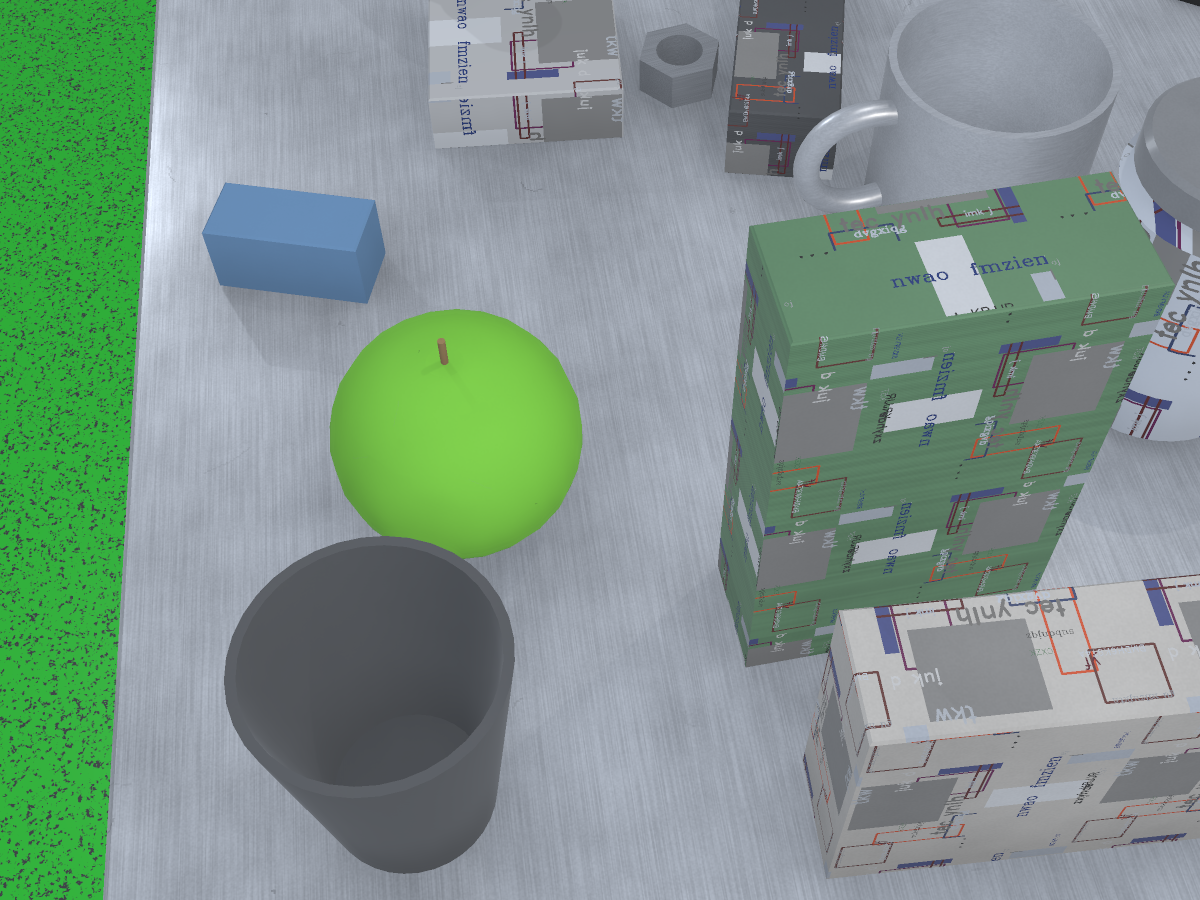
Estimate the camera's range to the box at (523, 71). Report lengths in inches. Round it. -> That's 24 inches.
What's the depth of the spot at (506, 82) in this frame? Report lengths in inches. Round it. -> That's 24 inches.
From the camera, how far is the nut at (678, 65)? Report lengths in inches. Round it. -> Approximately 25 inches.
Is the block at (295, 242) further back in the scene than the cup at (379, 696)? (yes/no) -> yes
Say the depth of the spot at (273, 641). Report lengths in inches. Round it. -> 16 inches, roughly.
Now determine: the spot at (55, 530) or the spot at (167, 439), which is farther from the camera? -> The spot at (55, 530), it's more distant.
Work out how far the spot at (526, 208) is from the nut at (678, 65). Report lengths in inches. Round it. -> ~4 inches
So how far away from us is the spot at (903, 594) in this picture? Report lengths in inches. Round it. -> That's 18 inches.
